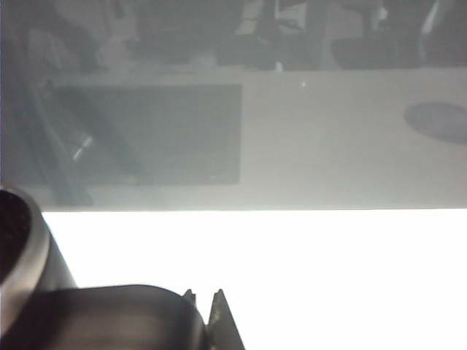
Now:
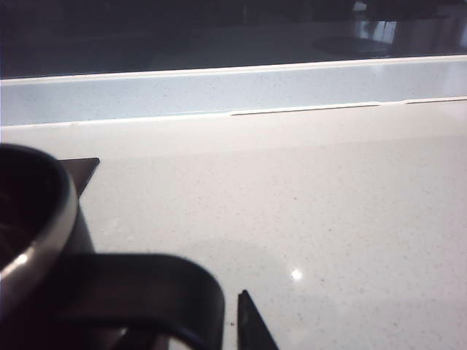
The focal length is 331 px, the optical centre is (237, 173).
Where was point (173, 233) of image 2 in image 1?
out of view
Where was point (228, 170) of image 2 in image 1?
out of view
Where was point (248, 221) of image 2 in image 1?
out of view
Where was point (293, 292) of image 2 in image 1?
out of view
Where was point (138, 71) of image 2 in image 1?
[260, 209]
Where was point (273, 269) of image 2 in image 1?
out of view
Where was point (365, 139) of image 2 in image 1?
out of view
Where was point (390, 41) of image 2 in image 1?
out of view
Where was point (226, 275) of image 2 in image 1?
out of view
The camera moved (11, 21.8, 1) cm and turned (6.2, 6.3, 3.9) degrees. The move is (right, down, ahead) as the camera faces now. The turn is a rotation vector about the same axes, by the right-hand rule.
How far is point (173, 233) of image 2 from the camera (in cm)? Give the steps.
Same point in image 1: out of view, so can't triangulate
Depth by eye ≈ 23.1 cm
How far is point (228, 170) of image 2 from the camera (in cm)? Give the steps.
Same point in image 1: out of view, so can't triangulate
Depth by eye ≈ 30.7 cm
